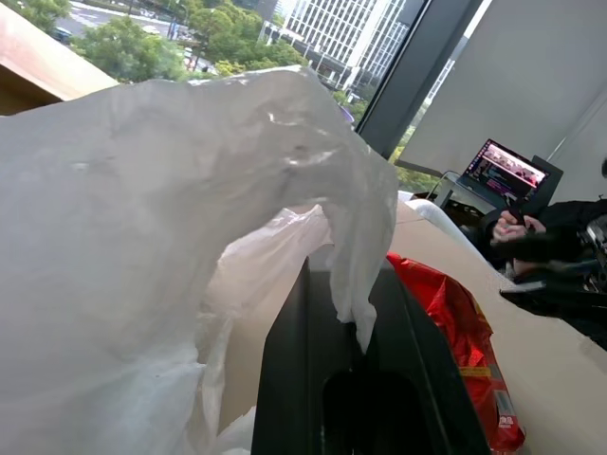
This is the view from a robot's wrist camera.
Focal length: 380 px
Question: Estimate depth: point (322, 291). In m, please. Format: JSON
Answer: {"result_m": 0.069}

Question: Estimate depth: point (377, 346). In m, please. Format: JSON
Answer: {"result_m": 0.061}

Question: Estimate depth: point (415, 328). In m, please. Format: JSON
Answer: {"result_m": 0.063}

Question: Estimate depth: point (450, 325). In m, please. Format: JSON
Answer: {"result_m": 0.280}

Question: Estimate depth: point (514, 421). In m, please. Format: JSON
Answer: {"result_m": 0.261}

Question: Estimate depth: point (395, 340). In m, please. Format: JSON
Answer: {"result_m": 0.061}

